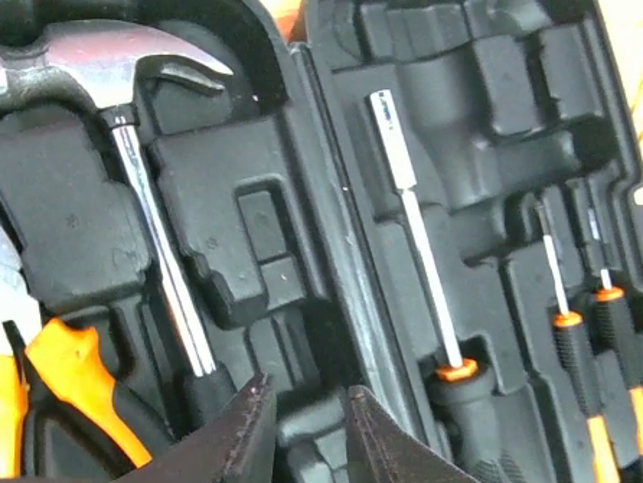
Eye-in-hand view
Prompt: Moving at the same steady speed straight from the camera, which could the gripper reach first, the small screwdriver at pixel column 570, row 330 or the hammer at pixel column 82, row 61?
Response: the hammer

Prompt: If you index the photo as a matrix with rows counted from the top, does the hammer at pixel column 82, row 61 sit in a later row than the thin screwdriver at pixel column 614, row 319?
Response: no

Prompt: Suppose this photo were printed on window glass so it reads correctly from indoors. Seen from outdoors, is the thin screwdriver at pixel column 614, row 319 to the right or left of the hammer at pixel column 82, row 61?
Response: left

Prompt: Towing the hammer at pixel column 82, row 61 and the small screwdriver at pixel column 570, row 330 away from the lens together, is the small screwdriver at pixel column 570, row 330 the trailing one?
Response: no

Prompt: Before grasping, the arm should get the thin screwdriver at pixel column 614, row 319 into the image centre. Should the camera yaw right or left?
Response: right

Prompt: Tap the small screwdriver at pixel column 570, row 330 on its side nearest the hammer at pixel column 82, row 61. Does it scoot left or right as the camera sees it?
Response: right

